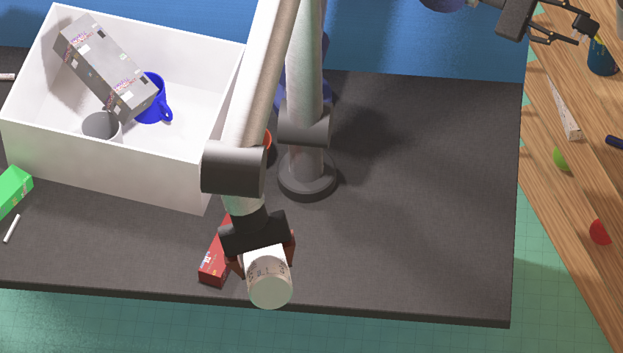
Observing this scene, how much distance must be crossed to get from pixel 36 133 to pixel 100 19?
11.64 inches

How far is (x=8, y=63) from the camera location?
4.116 meters

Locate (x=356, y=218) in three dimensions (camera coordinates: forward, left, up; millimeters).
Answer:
(3881, -87, -80)

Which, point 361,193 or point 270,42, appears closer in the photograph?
point 270,42

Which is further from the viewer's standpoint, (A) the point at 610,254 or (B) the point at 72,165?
(A) the point at 610,254

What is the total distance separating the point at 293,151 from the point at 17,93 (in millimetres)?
547

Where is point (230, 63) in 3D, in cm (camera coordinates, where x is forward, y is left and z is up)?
(397.2, 16.0, 22.2)

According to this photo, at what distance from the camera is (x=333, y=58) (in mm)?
4277

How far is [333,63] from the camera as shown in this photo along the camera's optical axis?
4.291 metres

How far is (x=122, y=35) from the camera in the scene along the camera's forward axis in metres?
4.001

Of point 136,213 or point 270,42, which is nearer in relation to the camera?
point 270,42

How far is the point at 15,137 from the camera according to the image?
3854 millimetres

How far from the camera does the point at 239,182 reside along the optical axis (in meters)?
3.218

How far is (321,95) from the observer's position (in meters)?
3.699

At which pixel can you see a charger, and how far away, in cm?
[585,27], 364.6 cm

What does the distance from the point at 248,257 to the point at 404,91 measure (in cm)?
80.4

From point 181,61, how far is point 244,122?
0.801 meters

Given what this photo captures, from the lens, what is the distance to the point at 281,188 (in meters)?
3.910
